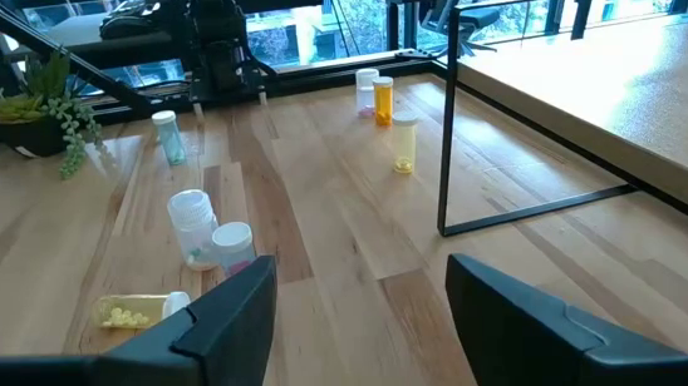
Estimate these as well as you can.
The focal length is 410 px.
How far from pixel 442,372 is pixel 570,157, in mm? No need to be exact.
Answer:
That's roughly 320 millimetres.
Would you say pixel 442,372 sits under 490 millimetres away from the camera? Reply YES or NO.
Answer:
YES
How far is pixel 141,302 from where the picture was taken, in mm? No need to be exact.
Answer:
It's roughly 279 millimetres from the lens.
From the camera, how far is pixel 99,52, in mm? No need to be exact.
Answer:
I'd estimate 907 millimetres.
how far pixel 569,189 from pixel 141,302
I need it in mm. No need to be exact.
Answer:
Looks like 390 millimetres.
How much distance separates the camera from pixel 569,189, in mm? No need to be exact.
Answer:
401 millimetres.
